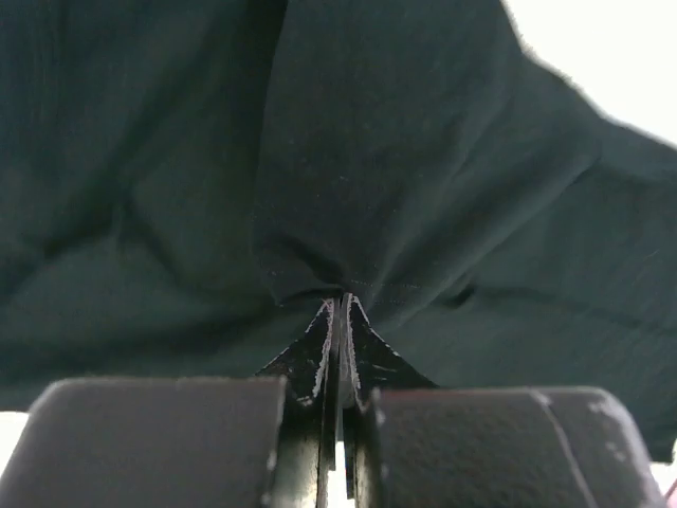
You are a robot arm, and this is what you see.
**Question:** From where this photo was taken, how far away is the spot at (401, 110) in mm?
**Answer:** 226 millimetres.

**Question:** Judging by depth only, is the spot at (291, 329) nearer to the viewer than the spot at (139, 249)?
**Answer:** No.

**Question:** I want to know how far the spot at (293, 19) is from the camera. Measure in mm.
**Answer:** 194 millimetres.

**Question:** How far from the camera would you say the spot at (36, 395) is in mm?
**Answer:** 212 millimetres.

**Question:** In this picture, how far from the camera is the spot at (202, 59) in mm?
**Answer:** 190 millimetres.

